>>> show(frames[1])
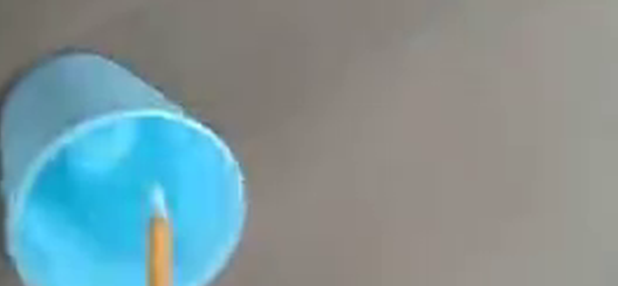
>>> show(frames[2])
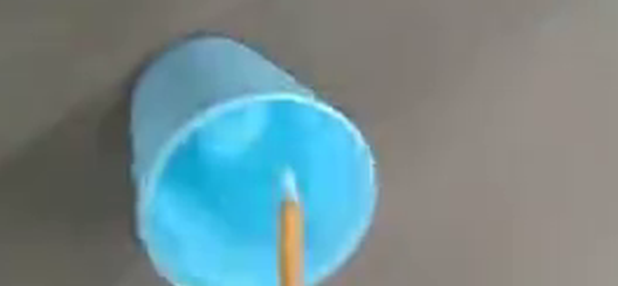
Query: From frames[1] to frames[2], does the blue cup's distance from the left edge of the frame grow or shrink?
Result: grow
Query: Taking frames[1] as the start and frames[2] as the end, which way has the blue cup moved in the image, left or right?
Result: right
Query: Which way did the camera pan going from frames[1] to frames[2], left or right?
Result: left
